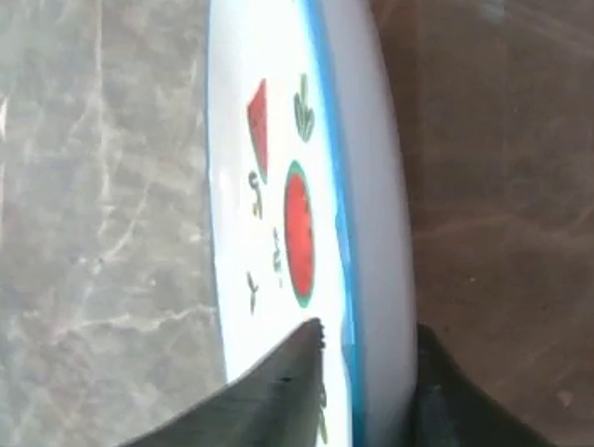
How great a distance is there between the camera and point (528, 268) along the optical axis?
8.43 inches

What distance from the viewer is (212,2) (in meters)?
0.244

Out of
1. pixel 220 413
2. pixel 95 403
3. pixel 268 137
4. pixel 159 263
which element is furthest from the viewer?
pixel 95 403

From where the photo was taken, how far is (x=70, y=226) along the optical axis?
1.230ft

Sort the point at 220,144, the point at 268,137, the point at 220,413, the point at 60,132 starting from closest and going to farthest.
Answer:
the point at 220,413
the point at 268,137
the point at 220,144
the point at 60,132

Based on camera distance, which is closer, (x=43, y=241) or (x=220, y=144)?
(x=220, y=144)

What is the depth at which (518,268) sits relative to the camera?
216 mm

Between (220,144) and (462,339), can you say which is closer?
(462,339)

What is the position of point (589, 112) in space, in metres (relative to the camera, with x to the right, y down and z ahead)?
(0.089, -0.034, 0.194)

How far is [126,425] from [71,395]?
0.161 feet

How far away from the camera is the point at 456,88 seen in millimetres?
221

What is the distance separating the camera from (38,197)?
1.279 feet

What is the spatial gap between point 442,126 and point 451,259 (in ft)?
0.154

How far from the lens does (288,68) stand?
0.206 meters

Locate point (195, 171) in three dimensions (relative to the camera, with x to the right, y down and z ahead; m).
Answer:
(-0.044, -0.023, 0.307)

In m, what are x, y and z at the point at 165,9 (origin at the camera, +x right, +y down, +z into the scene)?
(-0.056, -0.092, 0.302)

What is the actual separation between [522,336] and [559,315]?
1.6 centimetres

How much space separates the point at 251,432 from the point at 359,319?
2.7 cm

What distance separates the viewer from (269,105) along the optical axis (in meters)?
0.225

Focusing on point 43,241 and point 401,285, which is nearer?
point 401,285

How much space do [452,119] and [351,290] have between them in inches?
5.30

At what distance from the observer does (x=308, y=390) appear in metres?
0.125

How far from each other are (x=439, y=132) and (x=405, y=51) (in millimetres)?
31
